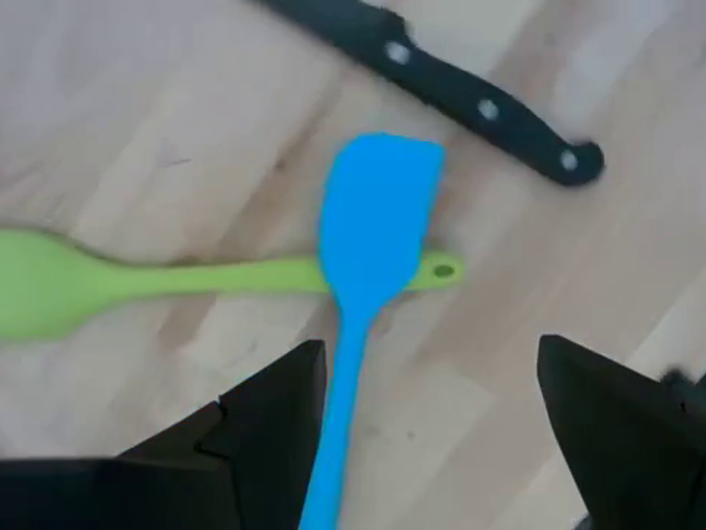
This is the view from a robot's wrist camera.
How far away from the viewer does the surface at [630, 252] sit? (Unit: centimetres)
About 20.3 centimetres from the camera.

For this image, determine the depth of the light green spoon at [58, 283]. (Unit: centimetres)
18.7 centimetres, roughly.

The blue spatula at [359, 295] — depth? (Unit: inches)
7.2 inches, roughly.

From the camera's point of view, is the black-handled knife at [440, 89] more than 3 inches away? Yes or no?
yes

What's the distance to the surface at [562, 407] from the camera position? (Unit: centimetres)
About 9.0 centimetres from the camera.

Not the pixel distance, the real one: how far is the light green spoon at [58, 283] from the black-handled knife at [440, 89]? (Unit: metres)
Somewhere around 0.161 metres.

